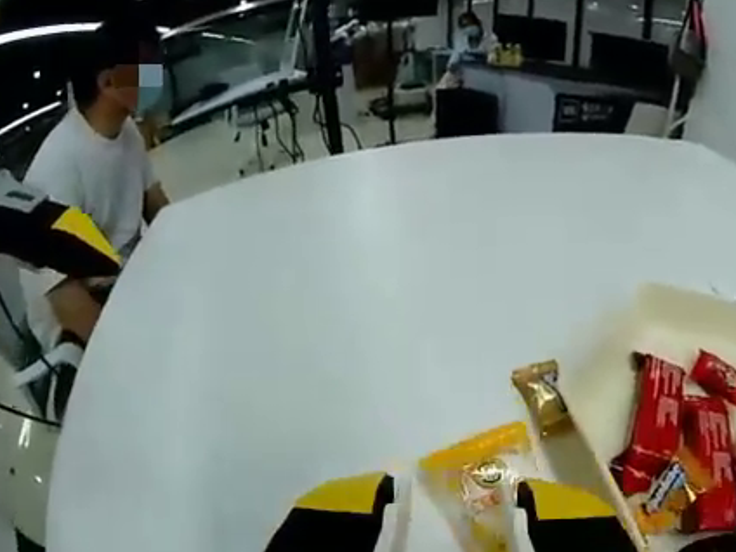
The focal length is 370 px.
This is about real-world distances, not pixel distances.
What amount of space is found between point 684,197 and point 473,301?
0.398m

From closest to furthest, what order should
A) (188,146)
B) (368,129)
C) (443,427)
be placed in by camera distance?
1. (443,427)
2. (368,129)
3. (188,146)

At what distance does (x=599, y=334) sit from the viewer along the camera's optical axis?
0.666 feet

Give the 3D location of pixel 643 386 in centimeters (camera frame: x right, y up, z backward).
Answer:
(14.1, -5.6, -14.5)

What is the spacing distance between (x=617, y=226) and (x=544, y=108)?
1864 millimetres

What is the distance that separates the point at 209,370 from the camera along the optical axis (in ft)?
0.765

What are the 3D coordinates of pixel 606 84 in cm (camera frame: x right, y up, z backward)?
(133.6, 122.5, -164.9)

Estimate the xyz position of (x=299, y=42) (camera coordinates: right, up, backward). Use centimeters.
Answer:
(-15.6, 44.5, -59.6)

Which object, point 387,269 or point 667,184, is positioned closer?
point 387,269

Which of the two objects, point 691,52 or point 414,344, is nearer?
point 414,344

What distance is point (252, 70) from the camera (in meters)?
3.395

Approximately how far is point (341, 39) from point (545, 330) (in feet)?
14.494

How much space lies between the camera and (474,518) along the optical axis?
0.125 m

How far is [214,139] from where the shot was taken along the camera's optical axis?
14.012 ft

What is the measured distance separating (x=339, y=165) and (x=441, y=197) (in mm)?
196

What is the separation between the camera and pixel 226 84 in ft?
2.828

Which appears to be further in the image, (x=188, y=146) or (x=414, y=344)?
(x=188, y=146)

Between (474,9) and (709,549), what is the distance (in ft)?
18.919

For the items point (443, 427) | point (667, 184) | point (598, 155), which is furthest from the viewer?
point (598, 155)

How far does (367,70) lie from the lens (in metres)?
3.908

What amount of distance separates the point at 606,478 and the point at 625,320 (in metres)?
0.106

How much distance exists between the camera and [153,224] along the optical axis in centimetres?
48.4

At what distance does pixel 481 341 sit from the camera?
217 mm
